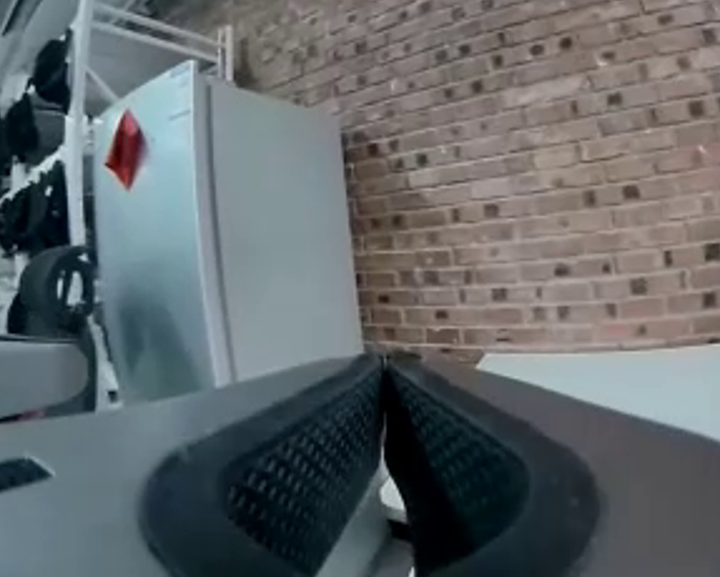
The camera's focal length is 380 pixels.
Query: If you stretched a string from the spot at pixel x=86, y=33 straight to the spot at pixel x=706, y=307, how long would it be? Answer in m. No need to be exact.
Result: approx. 1.92 metres
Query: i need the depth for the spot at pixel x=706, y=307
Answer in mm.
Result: approx. 777 millimetres
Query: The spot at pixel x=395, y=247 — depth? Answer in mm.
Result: approx. 1188 millimetres
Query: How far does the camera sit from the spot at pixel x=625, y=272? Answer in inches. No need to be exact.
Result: approx. 34 inches
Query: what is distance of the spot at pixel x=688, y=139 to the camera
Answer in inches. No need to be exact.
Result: approx. 27 inches
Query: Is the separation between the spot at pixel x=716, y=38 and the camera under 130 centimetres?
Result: yes
